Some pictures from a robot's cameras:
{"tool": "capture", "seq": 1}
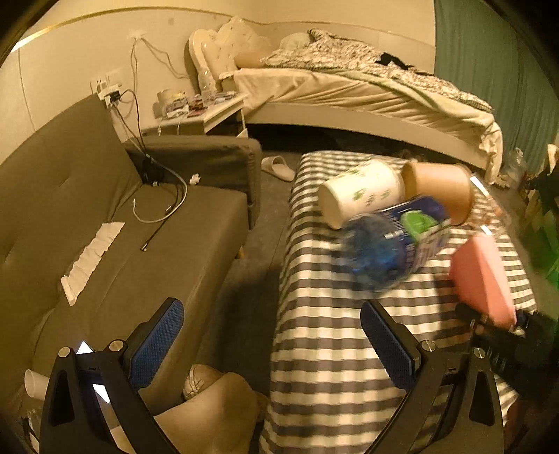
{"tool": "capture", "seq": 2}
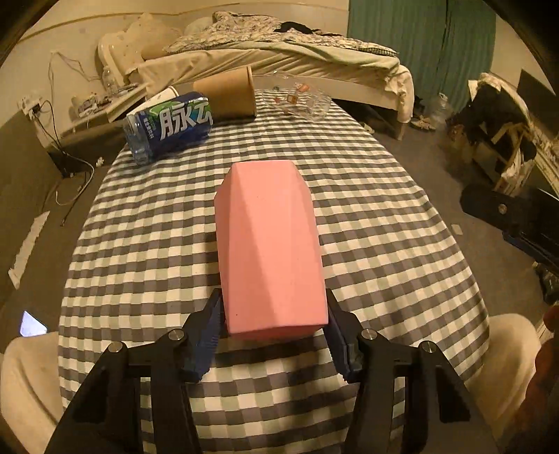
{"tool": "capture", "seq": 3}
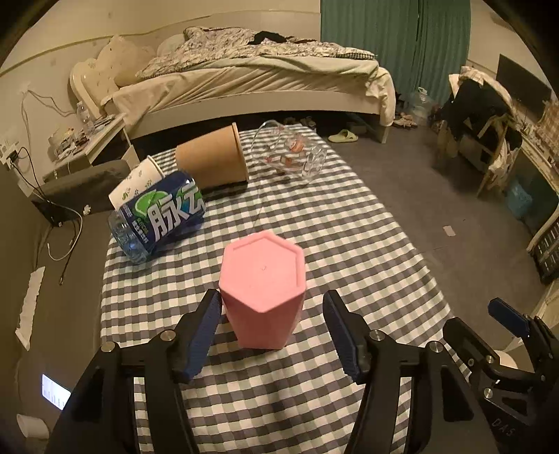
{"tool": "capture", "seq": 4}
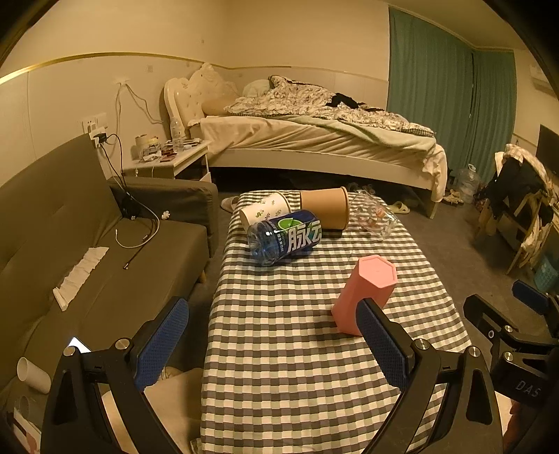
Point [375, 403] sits 17.3 centimeters from the camera.
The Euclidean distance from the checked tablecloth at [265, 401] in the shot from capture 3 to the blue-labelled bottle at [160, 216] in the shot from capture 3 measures 20.8 centimeters.
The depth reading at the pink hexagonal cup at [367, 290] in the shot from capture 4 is 20.9 centimeters.
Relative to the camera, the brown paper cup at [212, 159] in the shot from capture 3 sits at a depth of 25.2 centimeters.
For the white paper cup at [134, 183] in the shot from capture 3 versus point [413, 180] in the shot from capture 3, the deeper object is point [413, 180] in the shot from capture 3.
